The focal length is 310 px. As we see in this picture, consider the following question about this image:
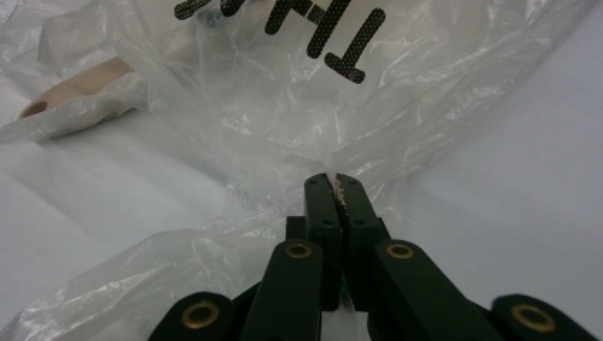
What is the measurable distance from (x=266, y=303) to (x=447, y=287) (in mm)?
34

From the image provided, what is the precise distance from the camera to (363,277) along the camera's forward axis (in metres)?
0.076

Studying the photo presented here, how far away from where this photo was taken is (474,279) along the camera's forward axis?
0.117 metres

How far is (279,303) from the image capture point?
5.3cm

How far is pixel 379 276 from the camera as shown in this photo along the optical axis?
6.6 centimetres

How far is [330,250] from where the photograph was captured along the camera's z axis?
2.97 inches

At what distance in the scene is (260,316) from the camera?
5.0 cm

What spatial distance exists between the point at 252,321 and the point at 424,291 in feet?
0.105

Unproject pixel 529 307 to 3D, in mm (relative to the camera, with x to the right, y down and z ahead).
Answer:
(40, 24, 54)

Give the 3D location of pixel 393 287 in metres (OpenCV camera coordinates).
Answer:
(0.018, 0.023, 0.060)

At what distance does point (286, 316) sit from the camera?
50 mm

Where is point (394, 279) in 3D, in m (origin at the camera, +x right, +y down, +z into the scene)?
(0.018, 0.021, 0.060)

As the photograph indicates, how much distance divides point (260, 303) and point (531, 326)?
4.4 centimetres

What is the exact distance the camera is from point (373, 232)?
0.248ft

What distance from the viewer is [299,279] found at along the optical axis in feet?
0.191
